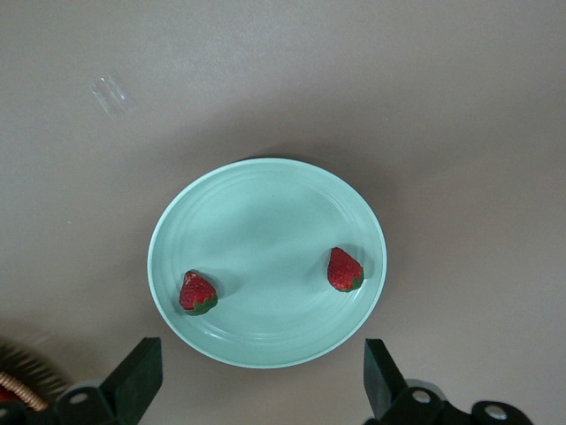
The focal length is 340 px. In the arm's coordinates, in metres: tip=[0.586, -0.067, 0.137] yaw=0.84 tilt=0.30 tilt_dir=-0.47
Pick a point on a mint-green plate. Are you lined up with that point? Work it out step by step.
Mint-green plate: pixel (266, 213)
Spot straight below the gripper: (259, 228)
Offset right in the image ≈ 0.006 m
Offset up in the image ≈ 0.013 m
Image right, in the arm's axes = (cos(yaw), sin(yaw)) = (cos(0.84), sin(0.84)) = (0.667, 0.745)
Image up, in the arm's axes = (-sin(yaw), cos(yaw)) = (-0.745, 0.667)
Move = offset right · image right + offset up · image up = 0.006 · (0.667, 0.745) + 0.013 · (-0.745, 0.667) = (-0.006, 0.013) m
Goal = tip + move = (0.586, -0.067) + (-0.006, 0.013) = (0.580, -0.054) m
Distance to move = √((-0.006)² + 0.013²) = 0.014 m
Lined up (within 0.02 m)? 0.014 < 0.02, so yes
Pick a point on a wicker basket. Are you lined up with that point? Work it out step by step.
Wicker basket: pixel (19, 389)
Spot straight below the gripper: (259, 228)
Offset right in the image ≈ -0.212 m
Offset up in the image ≈ -0.123 m
Image right, in the arm's axes = (cos(yaw), sin(yaw)) = (cos(0.84), sin(0.84)) = (0.667, 0.745)
Image up, in the arm's axes = (-sin(yaw), cos(yaw)) = (-0.745, 0.667)
Move = offset right · image right + offset up · image up = -0.212 · (0.667, 0.745) + (-0.123) · (-0.745, 0.667) = (-0.050, -0.240) m
Goal = tip + move = (0.586, -0.067) + (-0.050, -0.240) = (0.536, -0.307) m
Distance to move = √((-0.050)² + (-0.240)²) = 0.245 m
Lined up (within 0.02 m)? 0.245 ≥ 0.02, so no
